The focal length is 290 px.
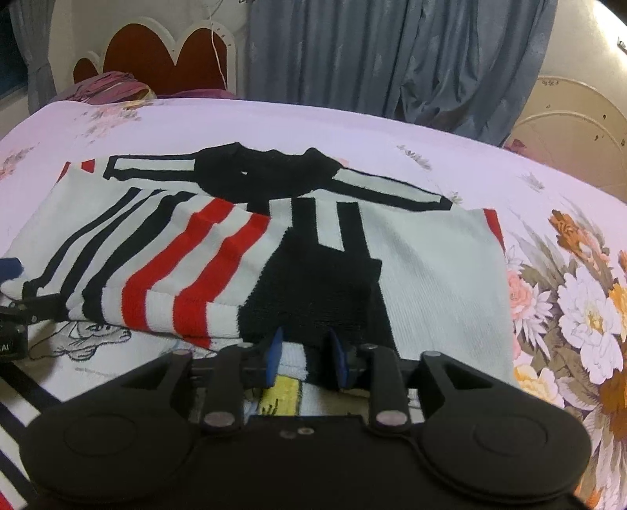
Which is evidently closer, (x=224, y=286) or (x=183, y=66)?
(x=224, y=286)

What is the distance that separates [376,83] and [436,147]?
1085mm

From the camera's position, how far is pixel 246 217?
0.719 feet

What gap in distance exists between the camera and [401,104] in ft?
3.992

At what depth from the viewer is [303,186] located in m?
0.269

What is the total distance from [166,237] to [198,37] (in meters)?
1.644

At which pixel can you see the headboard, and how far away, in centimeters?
[164,54], 120.2 centimeters

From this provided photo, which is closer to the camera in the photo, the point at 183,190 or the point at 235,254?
the point at 235,254

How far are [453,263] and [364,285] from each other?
0.077 metres

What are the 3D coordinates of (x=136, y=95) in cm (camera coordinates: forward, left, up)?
(111.3, 89.0, 88.9)

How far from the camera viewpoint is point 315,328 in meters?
0.165

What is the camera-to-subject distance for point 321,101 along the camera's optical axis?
4.306 ft

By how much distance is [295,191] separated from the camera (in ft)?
0.866

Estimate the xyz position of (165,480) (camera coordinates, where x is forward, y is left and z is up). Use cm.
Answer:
(3.7, 2.5, -3.8)

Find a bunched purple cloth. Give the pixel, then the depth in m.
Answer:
[114, 84], 0.999 m

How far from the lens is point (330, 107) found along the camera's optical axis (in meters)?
1.325

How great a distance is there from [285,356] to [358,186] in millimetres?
188

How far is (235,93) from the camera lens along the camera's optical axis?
1372mm

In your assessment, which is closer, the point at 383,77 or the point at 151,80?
the point at 383,77
